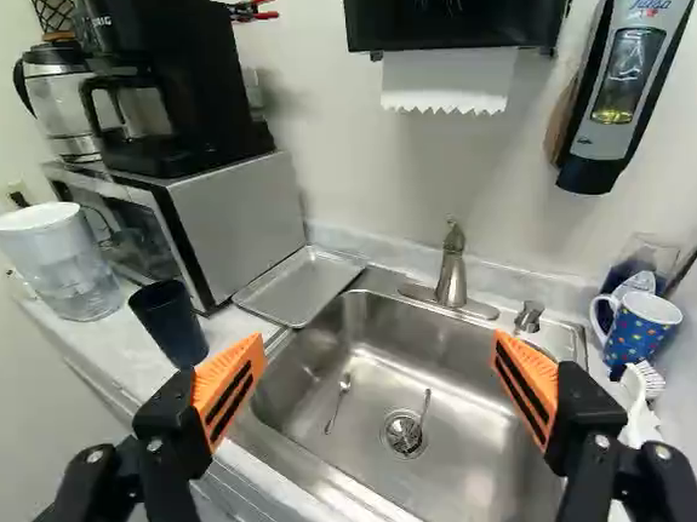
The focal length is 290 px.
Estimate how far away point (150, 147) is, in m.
0.60
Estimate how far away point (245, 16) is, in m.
0.58
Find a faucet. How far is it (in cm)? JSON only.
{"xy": [450, 274], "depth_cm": 51.7}
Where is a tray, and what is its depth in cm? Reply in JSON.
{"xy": [298, 286], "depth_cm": 79.8}
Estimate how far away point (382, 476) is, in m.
0.61
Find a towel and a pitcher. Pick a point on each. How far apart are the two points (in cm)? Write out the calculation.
Towel: pixel (447, 82), depth ~ 43.0 cm
Pitcher: pixel (75, 274), depth ~ 62.8 cm
Offset in the image plane ~ 83.1 cm
Depth offset = 62.8 - 43.0 = 19.8 cm
Total distance = sqrt(offset in the image plane**2 + depth offset**2) = sqrt(83.1**2 + 19.8**2) = 85.4 cm
